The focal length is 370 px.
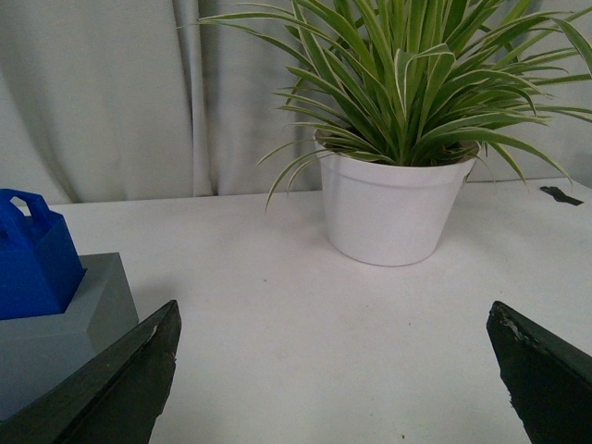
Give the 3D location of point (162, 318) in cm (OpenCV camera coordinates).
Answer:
(-3.2, 2.2, 8.6)

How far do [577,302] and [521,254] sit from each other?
0.090 m

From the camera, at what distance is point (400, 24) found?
34.6 cm

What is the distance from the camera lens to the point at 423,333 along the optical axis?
343mm

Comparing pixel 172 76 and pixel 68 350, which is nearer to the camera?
pixel 68 350

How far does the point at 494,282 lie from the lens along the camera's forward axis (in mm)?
410

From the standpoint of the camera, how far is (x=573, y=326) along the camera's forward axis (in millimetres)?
351

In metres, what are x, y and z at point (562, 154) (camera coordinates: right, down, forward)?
(0.464, -0.126, 0.636)

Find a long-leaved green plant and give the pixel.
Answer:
(407, 102)

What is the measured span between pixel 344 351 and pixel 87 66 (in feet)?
1.482

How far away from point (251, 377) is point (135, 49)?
15.81 inches

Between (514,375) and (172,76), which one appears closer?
(514,375)

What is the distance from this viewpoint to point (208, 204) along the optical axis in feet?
1.867

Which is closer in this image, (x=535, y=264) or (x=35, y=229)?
(x=35, y=229)

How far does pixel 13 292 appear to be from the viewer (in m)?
0.236

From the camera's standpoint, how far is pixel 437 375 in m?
0.303

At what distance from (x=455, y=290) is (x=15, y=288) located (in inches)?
15.35

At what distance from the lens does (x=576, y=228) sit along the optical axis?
513 mm
